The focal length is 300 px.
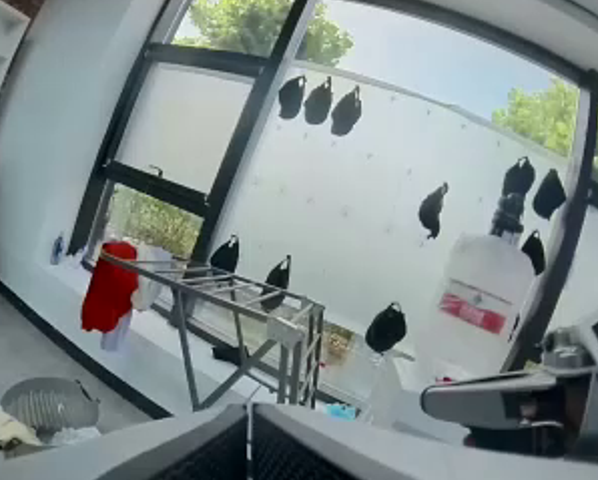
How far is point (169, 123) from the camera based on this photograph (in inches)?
66.27

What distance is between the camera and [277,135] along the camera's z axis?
161.2 cm

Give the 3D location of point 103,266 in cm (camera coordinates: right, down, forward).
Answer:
(-68.4, 8.8, 92.7)

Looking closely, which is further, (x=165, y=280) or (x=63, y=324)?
(x=63, y=324)

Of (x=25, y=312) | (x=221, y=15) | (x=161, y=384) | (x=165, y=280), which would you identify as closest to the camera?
(x=165, y=280)

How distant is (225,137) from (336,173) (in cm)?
64.0

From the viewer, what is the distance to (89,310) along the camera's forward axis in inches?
38.01

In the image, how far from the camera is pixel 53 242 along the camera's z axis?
5.030 feet

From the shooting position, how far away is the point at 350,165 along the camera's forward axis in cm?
154.9

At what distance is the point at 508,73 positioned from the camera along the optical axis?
4.733 ft

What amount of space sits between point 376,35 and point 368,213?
1.029m

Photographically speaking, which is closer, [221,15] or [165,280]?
[165,280]

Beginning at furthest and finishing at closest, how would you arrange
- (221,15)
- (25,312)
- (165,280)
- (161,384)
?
(221,15) > (25,312) > (161,384) > (165,280)

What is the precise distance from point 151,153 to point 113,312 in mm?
1087

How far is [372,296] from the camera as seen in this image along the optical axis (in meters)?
1.507

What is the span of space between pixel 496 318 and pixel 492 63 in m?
1.450

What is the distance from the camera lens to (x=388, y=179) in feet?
4.981

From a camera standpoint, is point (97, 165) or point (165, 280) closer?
point (165, 280)

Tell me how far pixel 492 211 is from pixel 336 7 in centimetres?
144.2

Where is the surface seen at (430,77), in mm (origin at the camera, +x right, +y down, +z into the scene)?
(720, -867, 1507)

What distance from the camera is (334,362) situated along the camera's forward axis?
1.551 m

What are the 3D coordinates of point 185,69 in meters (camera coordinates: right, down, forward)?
(-0.679, -1.088, 1.689)

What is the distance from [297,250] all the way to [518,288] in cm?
100.8
